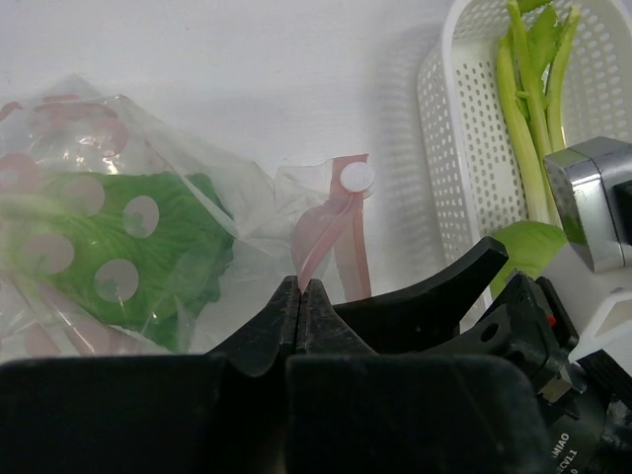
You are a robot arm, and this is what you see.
depth from camera for point column 592, row 115
Measure in inches. Answer in a sentence.
=> In camera coordinates, point column 592, row 115 has a depth of 17.1 inches.
How far is point column 265, row 121 away from point column 240, row 168 (inches)? Answer in a sentence.
=> The distance of point column 265, row 121 from point column 240, row 168 is about 2.0 inches.
What's the camera's distance to point column 130, row 220 (inches)? Answer in a sentence.
=> From where the picture was taken, point column 130, row 220 is about 12.6 inches away.
